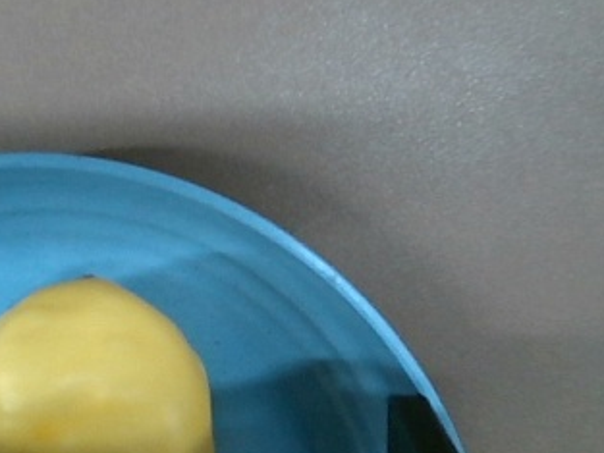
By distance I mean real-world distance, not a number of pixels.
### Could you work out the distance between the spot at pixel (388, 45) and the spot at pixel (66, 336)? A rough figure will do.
0.10 m

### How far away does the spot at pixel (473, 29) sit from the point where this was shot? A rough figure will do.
0.18 m

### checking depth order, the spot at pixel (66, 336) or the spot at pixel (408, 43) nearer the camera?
the spot at pixel (66, 336)

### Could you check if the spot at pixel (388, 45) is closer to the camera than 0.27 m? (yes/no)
yes

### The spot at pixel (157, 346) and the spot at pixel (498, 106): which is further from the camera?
the spot at pixel (498, 106)

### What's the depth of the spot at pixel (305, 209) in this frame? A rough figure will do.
0.18 m

